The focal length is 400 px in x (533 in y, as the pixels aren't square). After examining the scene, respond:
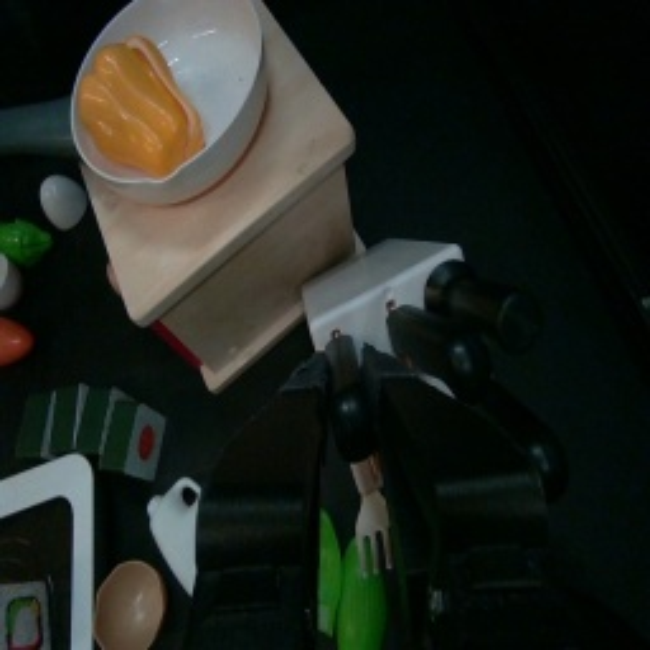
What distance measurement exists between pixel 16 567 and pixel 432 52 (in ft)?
1.46

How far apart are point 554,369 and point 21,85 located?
50.2 centimetres

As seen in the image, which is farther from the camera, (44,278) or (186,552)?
(44,278)

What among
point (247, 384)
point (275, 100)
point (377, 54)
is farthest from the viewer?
point (377, 54)

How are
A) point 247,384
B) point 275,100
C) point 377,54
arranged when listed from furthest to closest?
point 377,54 → point 247,384 → point 275,100

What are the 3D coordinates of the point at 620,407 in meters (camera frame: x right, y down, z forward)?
(0.187, 0.040, 0.252)

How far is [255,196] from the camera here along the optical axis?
208 mm

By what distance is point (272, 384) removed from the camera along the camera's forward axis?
0.29m

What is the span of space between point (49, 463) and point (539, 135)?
0.41 meters

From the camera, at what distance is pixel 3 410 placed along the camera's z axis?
318mm

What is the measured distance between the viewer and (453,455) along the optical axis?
3.14 inches

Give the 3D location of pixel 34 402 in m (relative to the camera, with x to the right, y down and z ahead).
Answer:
(-0.206, 0.042, 0.278)

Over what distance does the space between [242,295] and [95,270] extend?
181 millimetres

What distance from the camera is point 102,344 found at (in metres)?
0.32

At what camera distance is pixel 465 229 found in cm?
30.9

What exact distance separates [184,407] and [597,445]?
280mm

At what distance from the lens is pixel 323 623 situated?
0.24m

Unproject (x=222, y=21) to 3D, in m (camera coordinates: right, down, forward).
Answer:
(-0.058, -0.125, 0.218)

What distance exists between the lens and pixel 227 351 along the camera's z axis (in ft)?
0.92

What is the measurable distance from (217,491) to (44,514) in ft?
0.84

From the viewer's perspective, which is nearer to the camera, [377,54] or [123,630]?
[123,630]

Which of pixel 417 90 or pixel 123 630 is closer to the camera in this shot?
pixel 123 630

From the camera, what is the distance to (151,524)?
0.26 m
